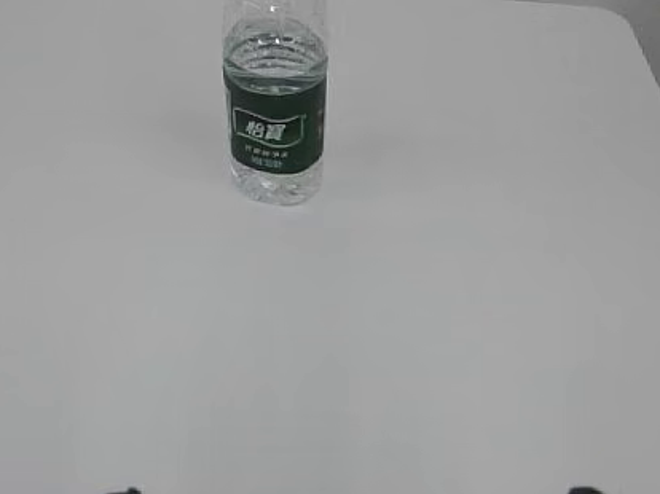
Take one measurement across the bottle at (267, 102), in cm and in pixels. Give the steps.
Actual size ≈ 5.7 cm
Opposite edges: (227, 102), (326, 102)
Size in the image = 326 − 227 = 99 px
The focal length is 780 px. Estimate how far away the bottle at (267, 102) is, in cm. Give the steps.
Distance = focal length × actual size ÷ size in the image = 780 × 5.7 ÷ 99 = 44.9 cm
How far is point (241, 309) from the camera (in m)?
0.445
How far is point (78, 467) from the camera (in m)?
0.370
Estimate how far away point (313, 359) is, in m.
0.426
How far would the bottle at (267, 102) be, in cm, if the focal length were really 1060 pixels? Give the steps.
Distance = focal length × actual size ÷ size in the image = 1060 × 5.7 ÷ 99 = 61.0 cm
